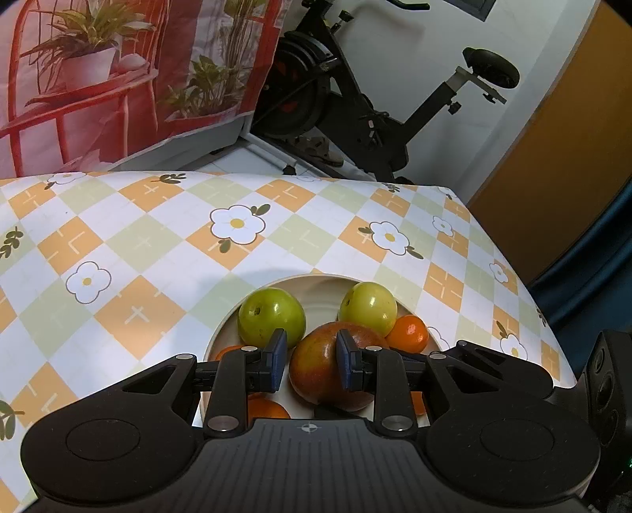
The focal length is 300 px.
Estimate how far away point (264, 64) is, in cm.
90.2
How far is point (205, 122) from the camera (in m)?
0.902
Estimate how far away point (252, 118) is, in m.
1.115
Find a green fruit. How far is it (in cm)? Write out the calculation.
Pixel: (271, 318)
Opposite edges: (237, 316), (305, 317)
Size in the image = √((305 − 237)² + (317 − 316)²) = 68 px
Real size ≈ 4.5 cm
Depth = focal length × real size ÷ size in the image = 300 × 4.5 ÷ 68 = 19.9 cm
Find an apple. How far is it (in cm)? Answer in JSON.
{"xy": [328, 367], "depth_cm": 15.5}
